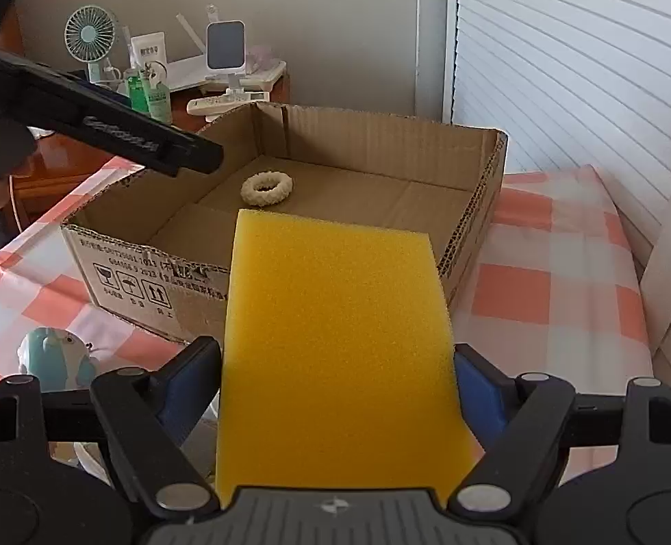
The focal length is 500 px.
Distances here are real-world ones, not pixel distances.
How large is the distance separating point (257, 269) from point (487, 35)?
77.1 cm

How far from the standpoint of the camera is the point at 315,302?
13.6cm

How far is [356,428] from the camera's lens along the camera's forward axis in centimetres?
11.5

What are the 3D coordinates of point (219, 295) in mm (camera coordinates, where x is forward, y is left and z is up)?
(278, 64, -13)

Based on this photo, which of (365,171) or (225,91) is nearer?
(365,171)

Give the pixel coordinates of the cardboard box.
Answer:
[461,200]

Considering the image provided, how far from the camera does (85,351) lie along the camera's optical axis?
0.30 meters

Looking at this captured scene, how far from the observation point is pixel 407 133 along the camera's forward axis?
44.1 centimetres

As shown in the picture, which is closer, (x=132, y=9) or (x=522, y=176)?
(x=522, y=176)

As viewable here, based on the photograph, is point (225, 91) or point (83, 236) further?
point (225, 91)

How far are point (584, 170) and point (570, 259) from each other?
0.576 ft

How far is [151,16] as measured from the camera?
35.43 inches

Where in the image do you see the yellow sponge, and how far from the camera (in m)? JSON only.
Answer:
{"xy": [339, 344], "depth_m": 0.129}

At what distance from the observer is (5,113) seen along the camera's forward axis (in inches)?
6.78

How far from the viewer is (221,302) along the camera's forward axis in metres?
0.28

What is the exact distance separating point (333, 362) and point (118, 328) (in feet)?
0.91

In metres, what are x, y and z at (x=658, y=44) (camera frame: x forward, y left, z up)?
(0.342, -0.279, 0.189)

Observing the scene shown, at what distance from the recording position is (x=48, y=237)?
0.44 meters

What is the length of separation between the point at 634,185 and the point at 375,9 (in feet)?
2.33
